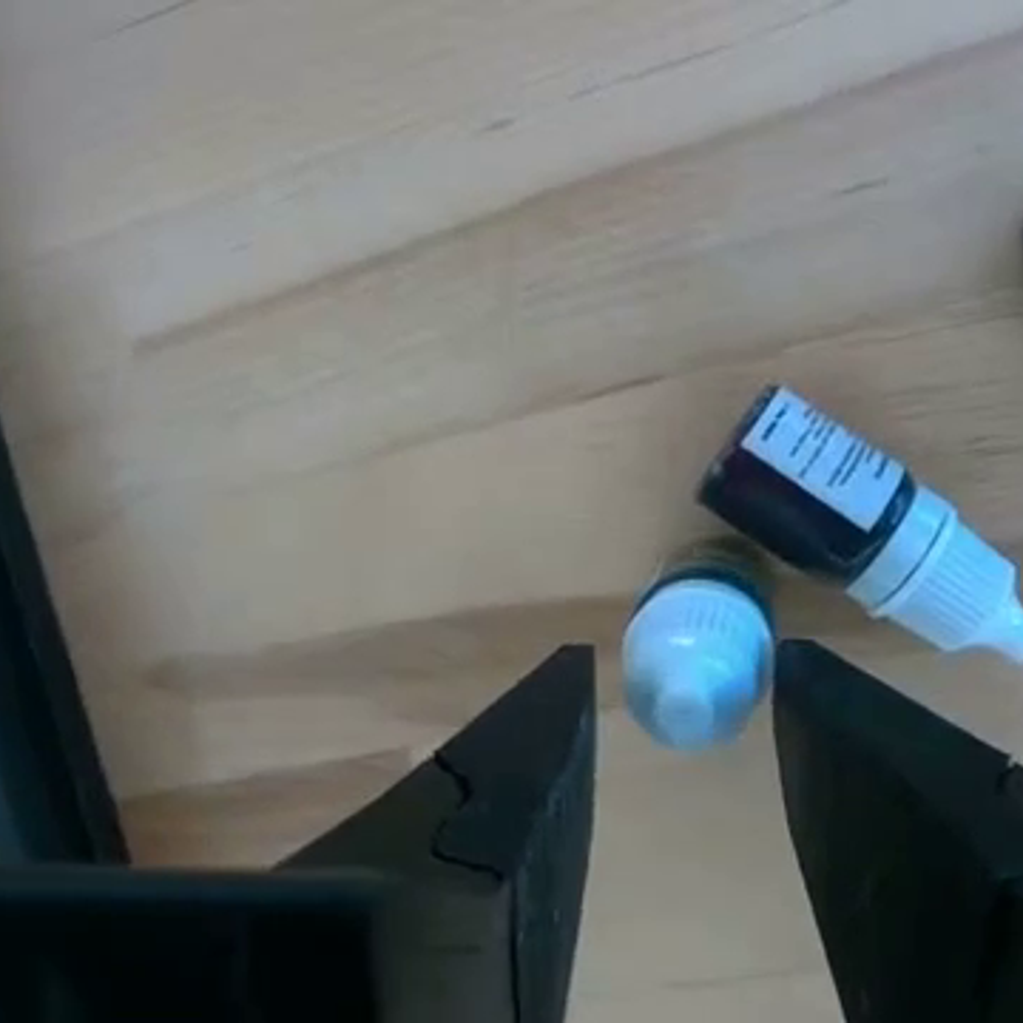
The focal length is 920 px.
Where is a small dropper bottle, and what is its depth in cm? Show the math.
Location: (814, 495)
Opposite edges: (851, 594), (921, 488)
Apparent span = sqrt((921 - 851)^2 + (594 - 488)^2) = 127 px
Physical span: about 1.6 cm
Distance = focal length * physical span / apparent span = 920 * 1.6 / 127 = 11.6 cm
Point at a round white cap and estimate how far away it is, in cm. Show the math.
Location: (959, 609)
Opposite edges: (942, 646), (1013, 565)
Apparent span = sqrt((1013 - 942)^2 + (646 - 565)^2) = 108 px
Physical span: about 1.4 cm
Distance = focal length * physical span / apparent span = 920 * 1.4 / 108 = 11.9 cm
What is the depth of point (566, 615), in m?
0.142
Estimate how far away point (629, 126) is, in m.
0.130
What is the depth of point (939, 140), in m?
0.122
